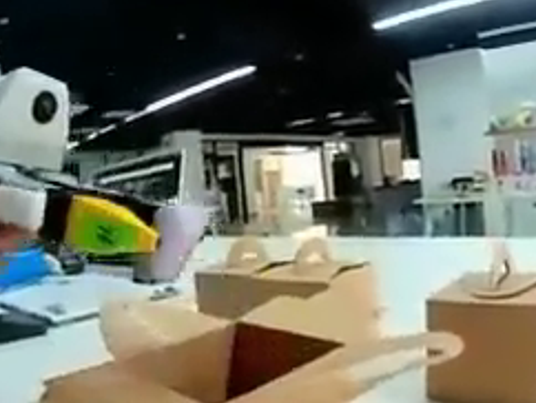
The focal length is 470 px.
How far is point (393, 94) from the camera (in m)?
5.382
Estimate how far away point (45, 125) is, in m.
0.285
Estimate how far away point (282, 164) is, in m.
5.451
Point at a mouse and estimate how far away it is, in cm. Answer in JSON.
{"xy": [14, 326], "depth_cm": 58.0}
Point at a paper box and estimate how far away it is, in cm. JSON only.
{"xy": [235, 286], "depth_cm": 50.3}
